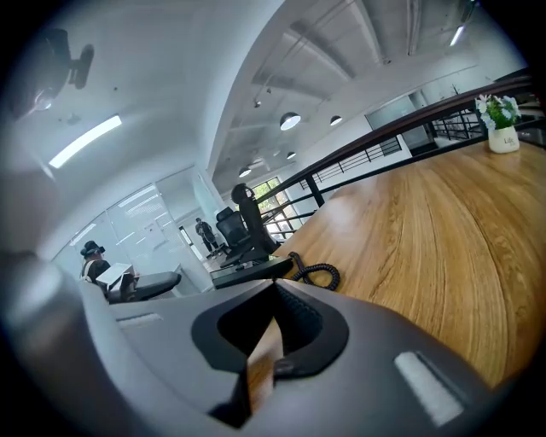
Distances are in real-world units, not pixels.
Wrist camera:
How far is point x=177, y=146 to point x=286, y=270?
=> 3.18 m
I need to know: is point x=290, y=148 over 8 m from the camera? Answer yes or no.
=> no
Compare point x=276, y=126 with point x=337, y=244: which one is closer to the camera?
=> point x=337, y=244
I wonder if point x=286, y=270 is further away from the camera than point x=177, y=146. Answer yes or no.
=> no
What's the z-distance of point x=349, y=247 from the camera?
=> 0.27 m
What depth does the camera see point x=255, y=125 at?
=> 3.58 m
